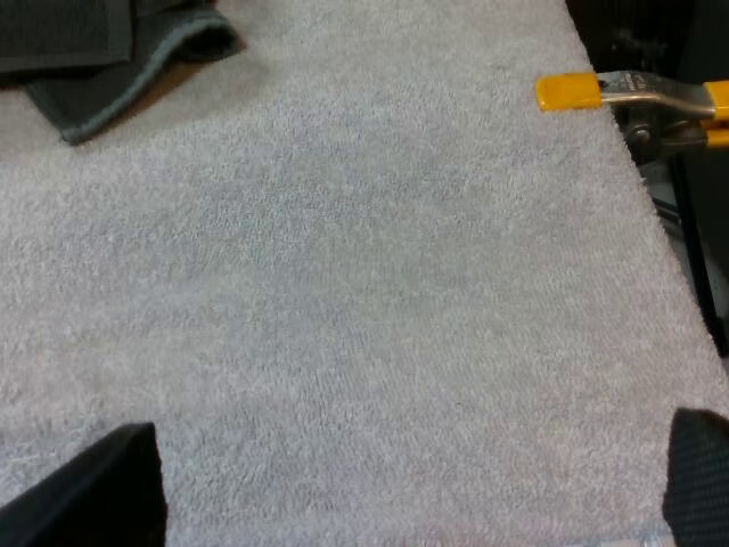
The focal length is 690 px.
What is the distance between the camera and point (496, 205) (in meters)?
0.336

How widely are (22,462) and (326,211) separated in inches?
6.71

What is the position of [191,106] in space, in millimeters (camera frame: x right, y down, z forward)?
(-101, -100, 390)

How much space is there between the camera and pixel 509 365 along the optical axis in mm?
289

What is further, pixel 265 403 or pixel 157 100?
pixel 157 100

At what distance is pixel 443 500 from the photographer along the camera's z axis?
0.854ft

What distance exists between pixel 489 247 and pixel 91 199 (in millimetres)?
203

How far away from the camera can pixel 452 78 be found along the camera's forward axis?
38.7cm

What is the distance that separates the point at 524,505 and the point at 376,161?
184mm

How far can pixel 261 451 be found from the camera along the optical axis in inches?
10.84

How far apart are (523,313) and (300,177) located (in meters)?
0.134

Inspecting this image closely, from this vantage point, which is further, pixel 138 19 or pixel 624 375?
pixel 138 19

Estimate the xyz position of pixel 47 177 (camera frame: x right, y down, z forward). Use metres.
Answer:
(-0.172, -0.057, 0.370)

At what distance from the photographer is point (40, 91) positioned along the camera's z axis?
1.305 feet

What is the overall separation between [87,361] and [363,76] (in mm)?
212

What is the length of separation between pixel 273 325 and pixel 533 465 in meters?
0.124

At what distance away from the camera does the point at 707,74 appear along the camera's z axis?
0.726 m

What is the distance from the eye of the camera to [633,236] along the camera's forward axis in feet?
1.050

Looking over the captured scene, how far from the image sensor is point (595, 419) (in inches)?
10.79

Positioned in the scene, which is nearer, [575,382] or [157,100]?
[575,382]

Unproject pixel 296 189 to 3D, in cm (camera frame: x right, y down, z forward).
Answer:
(-3.9, -4.8, 35.1)
